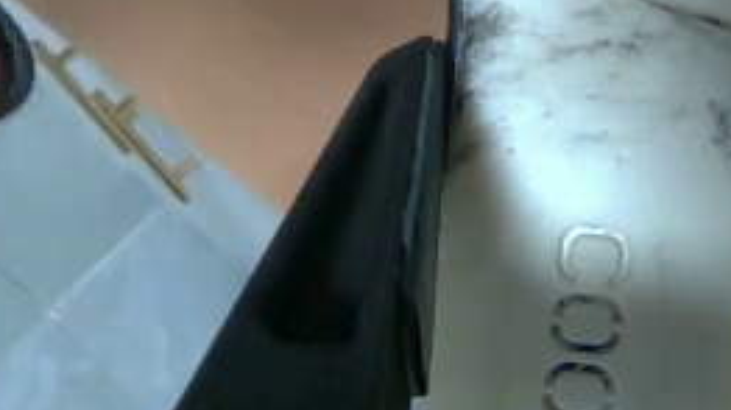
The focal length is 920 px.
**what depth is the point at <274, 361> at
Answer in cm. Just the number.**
8.2

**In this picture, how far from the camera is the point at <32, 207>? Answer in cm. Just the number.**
133.8

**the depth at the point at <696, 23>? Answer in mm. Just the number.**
115

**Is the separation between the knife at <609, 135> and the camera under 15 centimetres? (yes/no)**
yes

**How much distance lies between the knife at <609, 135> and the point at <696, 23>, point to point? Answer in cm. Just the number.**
2.0

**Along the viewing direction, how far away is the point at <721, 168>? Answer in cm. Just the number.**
11.3

